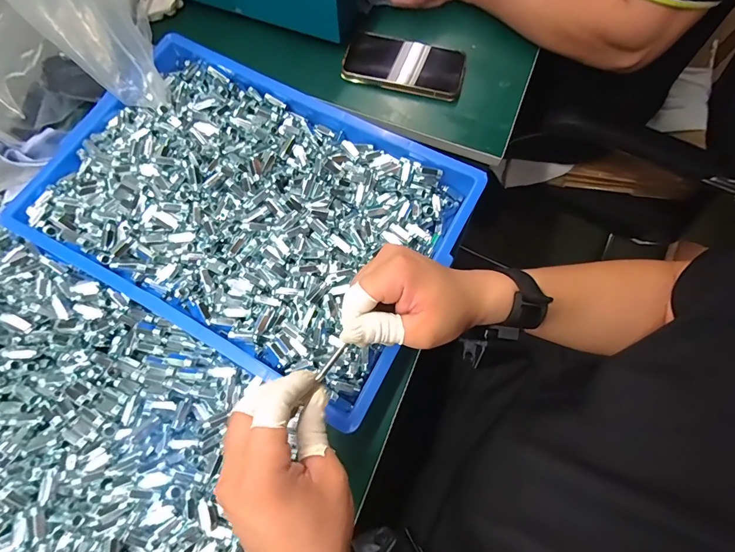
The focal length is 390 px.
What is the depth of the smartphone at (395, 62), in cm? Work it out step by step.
Opposite edges: (345, 53), (463, 77)
True size across the line of sight ≈ 15.6 cm
Apparent size = √((463 − 345)² + (77 − 53)²) = 120 px
Distance = focal length × true size / apparent size = 390 × 15.6 / 120 = 50.7 cm
